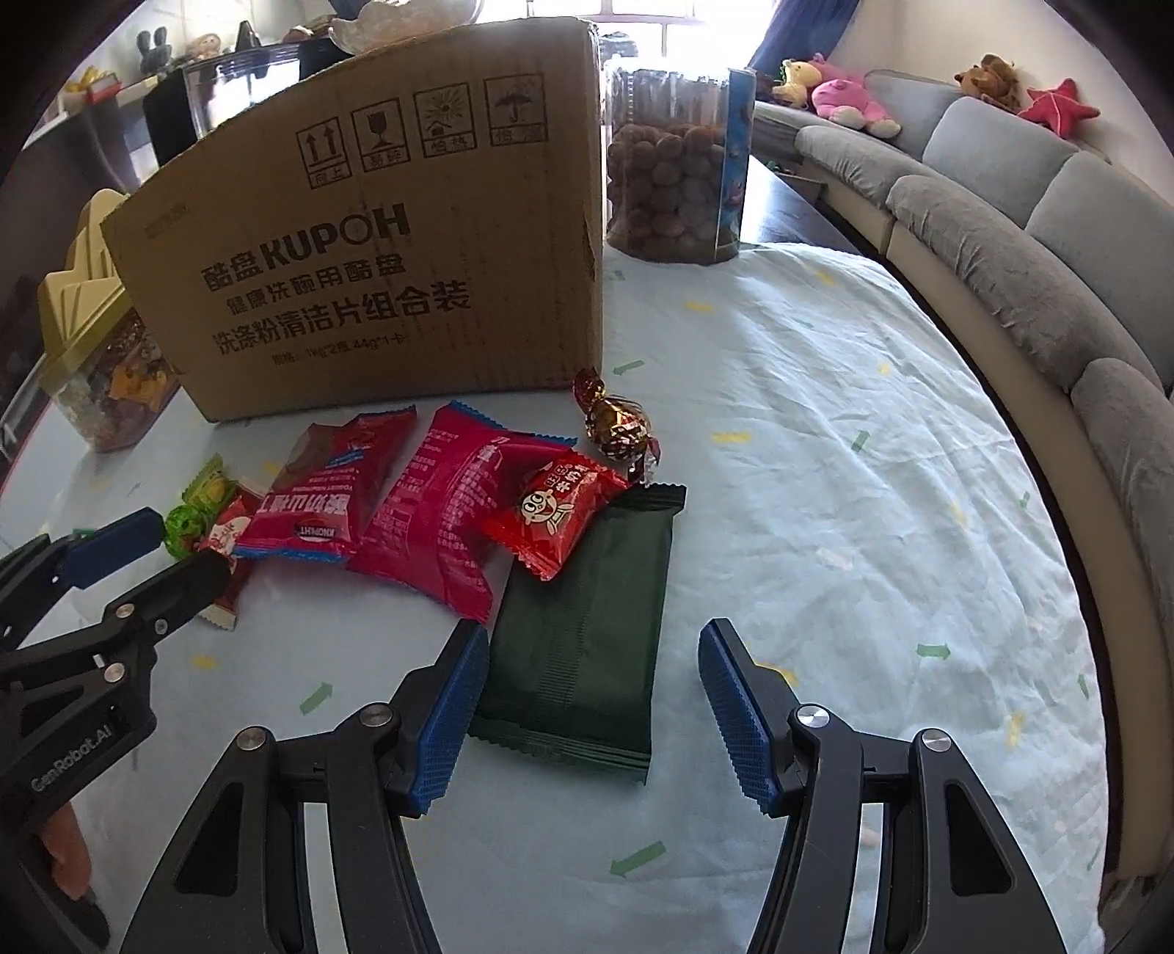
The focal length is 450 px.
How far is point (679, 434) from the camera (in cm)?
17.5
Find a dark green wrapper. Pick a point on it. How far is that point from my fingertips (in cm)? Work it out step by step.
Where the fingertips would meet: at (597, 630), depth ≈ 12.9 cm
Dark green wrapper: at (572, 650), depth ≈ 11.9 cm
Forward = object depth - fingertip depth = 11.9 - 12.9 = -1.0 cm
Right of the fingertips ≈ -0.7 cm
Down from the fingertips ≈ 0.3 cm
Straight-line distance = √(forward² + right² + down²) = √((-1.0)² + (-0.7)² + 0.3²) = 1.3 cm
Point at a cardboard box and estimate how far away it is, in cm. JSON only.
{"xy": [393, 227], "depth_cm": 12.0}
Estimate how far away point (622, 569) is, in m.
0.132
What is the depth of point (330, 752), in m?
0.061
